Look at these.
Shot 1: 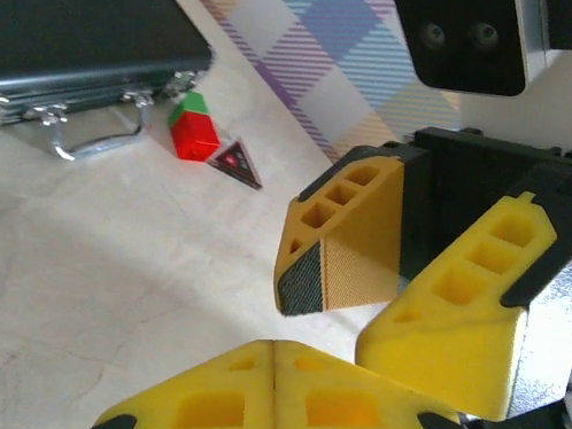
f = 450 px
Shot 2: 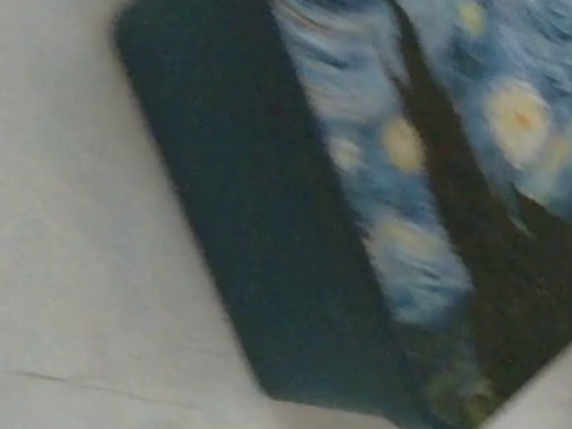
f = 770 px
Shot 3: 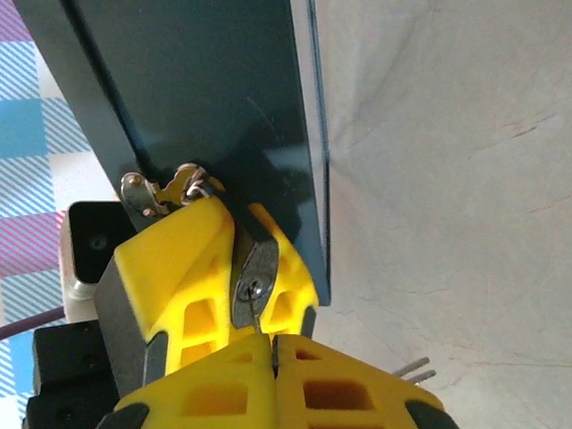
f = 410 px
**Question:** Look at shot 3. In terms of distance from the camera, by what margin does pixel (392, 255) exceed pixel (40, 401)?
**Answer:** About 99 millimeters

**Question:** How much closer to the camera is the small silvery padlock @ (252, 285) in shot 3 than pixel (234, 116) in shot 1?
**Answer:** 433 millimeters

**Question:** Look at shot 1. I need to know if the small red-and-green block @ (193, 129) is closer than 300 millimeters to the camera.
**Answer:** Nope

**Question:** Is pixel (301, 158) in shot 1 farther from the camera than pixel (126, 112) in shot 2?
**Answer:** Yep

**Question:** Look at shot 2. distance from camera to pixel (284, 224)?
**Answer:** About 178 millimeters

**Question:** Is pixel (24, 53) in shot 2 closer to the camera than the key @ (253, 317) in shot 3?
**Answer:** Nope

